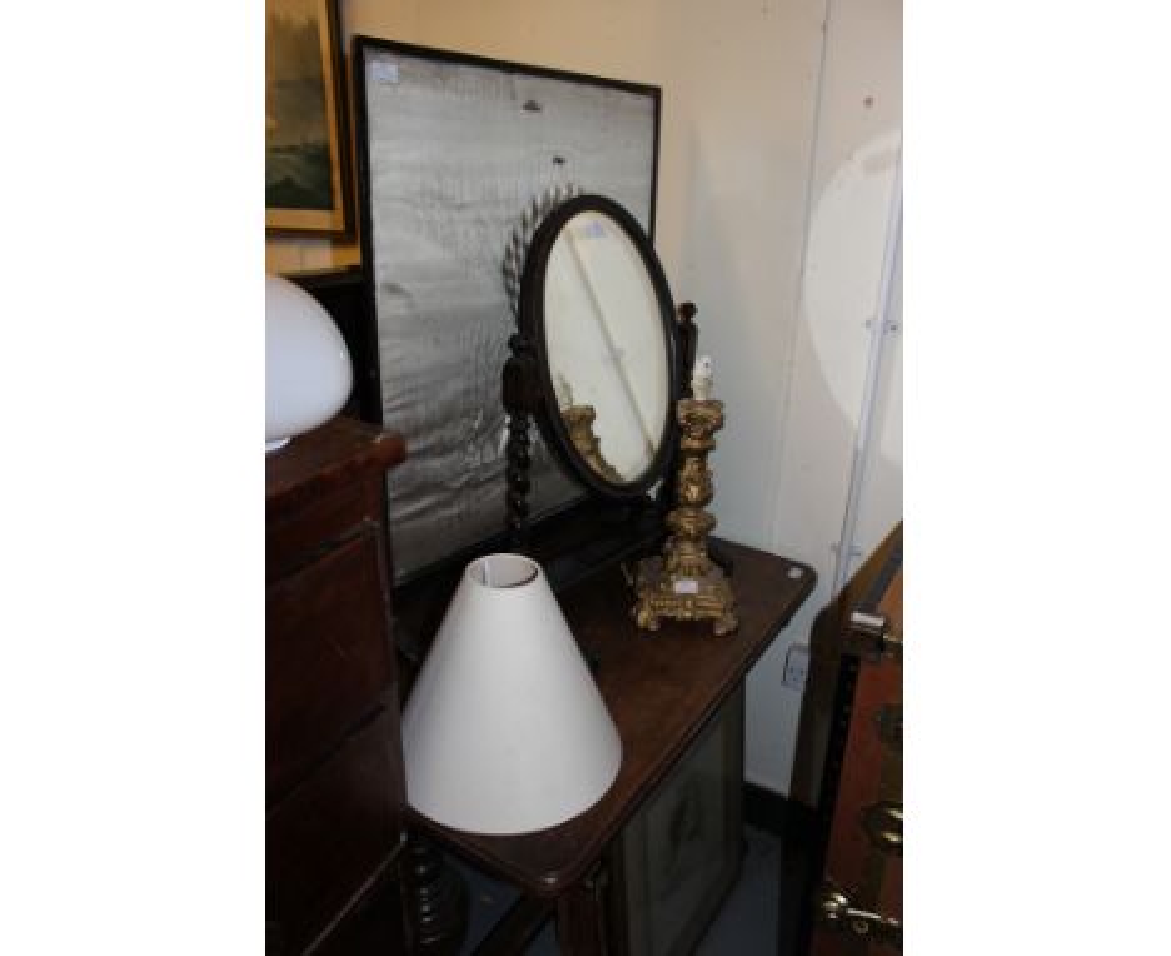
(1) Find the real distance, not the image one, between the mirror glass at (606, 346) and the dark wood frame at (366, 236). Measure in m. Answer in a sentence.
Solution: The estimated distance from the dark wood frame at (366, 236) to the mirror glass at (606, 346) is 0.555 m.
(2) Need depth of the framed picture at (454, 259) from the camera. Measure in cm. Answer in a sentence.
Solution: From the lens, the framed picture at (454, 259) is about 180.3 cm away.
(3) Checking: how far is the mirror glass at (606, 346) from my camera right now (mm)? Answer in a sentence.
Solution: Relative to the camera, the mirror glass at (606, 346) sits at a depth of 2039 mm.
